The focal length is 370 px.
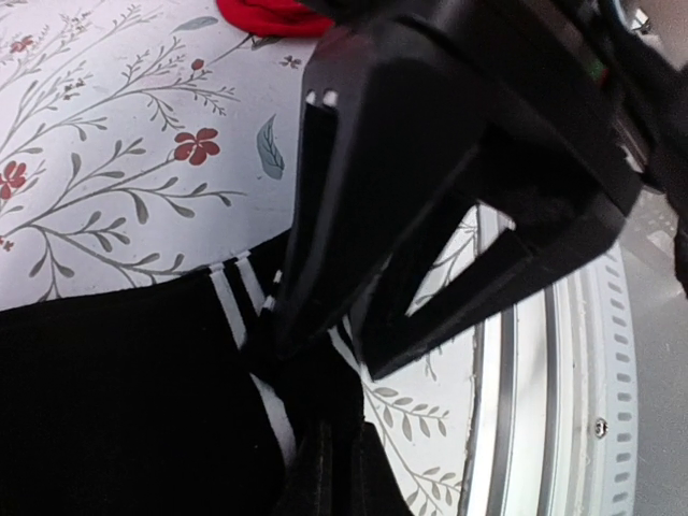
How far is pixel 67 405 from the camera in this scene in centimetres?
7.4

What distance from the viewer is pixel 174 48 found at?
13.9 cm

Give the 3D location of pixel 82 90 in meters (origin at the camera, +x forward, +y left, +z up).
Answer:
(0.115, 0.107, 0.067)

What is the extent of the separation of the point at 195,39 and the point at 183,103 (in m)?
0.047

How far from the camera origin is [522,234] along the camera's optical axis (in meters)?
0.066

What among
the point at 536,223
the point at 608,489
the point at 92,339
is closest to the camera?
the point at 536,223

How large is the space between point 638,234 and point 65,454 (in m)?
0.347

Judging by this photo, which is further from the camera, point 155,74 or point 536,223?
point 155,74

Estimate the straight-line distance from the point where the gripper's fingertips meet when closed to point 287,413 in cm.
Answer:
1.7

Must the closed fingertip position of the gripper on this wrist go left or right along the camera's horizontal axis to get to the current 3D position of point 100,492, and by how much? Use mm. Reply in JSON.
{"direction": "left", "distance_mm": 63}

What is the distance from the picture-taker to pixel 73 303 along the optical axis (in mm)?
87

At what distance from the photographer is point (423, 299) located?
0.427 feet

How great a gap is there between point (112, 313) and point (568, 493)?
0.623 ft

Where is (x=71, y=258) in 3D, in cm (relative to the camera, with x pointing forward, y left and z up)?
(9.3, 8.4, -0.2)

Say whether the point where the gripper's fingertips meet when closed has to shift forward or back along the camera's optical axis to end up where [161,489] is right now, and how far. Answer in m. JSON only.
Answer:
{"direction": "back", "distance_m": 0.019}

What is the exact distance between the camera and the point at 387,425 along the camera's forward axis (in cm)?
10.7

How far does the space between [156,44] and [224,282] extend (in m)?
0.122

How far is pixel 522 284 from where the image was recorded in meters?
0.071

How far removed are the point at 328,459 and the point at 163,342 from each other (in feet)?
0.180

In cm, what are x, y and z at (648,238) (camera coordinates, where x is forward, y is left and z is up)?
(22.8, -25.3, 1.2)

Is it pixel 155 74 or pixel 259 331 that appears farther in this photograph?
pixel 155 74

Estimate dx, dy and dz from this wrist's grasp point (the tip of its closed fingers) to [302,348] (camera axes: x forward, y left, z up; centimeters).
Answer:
(0.0, 1.0, 2.7)

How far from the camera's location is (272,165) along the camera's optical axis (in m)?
0.131

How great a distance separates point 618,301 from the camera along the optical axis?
6.92 inches

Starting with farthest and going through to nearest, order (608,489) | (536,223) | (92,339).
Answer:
(608,489)
(92,339)
(536,223)

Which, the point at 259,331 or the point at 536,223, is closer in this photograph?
the point at 536,223

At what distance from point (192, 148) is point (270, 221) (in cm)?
4.1
